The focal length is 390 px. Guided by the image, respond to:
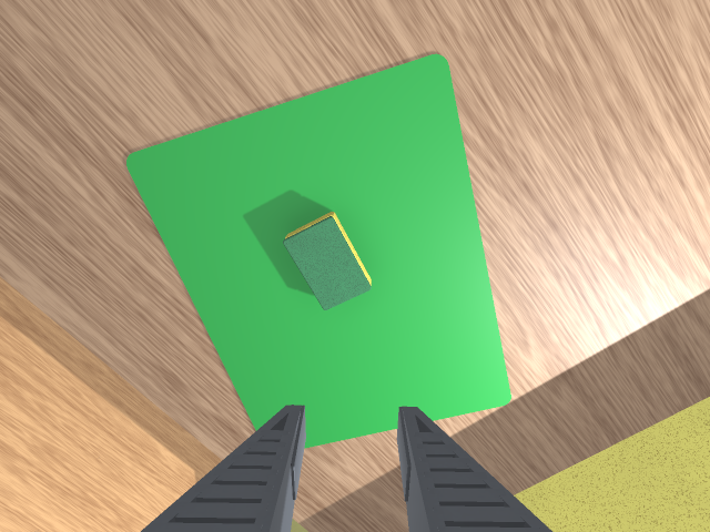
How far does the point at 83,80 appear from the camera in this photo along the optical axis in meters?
0.374

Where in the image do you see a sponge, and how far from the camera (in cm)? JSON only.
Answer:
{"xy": [327, 261], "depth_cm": 40.4}

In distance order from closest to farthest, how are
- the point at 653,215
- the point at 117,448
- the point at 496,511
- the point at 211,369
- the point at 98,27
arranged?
the point at 496,511, the point at 98,27, the point at 653,215, the point at 211,369, the point at 117,448

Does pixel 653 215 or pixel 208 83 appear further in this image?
pixel 653 215

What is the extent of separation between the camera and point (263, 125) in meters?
0.383

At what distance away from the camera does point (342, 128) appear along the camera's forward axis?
0.382m

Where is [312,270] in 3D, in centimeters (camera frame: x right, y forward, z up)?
(-4.4, 40.8, -0.5)

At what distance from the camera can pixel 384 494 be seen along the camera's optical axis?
562mm

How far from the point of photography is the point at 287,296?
0.449 metres

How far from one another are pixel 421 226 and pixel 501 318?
0.150 meters

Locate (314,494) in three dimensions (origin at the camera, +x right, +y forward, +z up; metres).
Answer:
(-0.058, 0.565, -0.330)

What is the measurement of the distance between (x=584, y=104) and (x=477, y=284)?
0.666 ft

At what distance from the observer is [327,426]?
0.516m

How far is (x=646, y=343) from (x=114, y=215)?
0.622 m

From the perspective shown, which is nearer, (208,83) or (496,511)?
(496,511)

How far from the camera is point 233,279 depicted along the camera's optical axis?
443 millimetres

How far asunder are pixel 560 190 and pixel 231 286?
0.369m

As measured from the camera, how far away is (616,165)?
392mm
